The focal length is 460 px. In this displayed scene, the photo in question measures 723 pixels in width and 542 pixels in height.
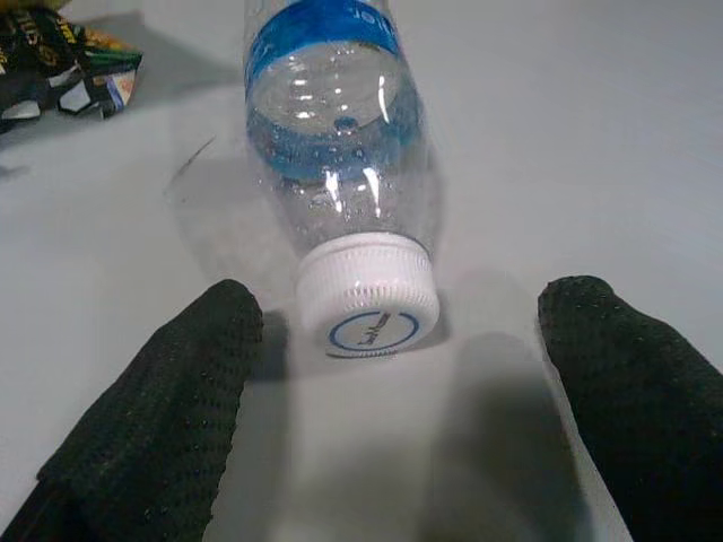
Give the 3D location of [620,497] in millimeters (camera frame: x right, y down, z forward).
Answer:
(41, 35, 72)

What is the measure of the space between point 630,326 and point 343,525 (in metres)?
0.065

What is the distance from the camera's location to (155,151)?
17.8cm

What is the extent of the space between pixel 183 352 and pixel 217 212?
92 millimetres

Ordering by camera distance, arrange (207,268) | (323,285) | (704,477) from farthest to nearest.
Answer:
(207,268) > (323,285) > (704,477)

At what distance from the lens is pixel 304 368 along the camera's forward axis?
113mm

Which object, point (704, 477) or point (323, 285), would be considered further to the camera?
point (323, 285)

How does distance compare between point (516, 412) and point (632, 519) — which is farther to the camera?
point (516, 412)

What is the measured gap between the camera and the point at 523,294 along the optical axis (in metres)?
0.122

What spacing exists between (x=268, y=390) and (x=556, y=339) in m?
0.066

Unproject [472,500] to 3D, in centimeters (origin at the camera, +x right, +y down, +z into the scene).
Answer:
(2.2, 4.6, 9.2)

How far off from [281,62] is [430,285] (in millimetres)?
77

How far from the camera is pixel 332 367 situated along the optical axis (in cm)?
11.2

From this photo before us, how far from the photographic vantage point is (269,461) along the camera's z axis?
0.100 meters

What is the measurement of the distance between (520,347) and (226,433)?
72 mm

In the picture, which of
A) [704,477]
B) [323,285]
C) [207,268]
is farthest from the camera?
[207,268]

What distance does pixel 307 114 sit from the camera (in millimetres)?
119

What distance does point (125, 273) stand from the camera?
5.36 inches

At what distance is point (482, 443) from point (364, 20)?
0.112m

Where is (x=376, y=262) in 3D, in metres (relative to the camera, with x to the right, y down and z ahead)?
(0.002, -0.002, 0.091)

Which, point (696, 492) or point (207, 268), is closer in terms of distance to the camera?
point (696, 492)

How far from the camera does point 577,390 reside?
86 mm

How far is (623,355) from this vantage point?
0.073 m
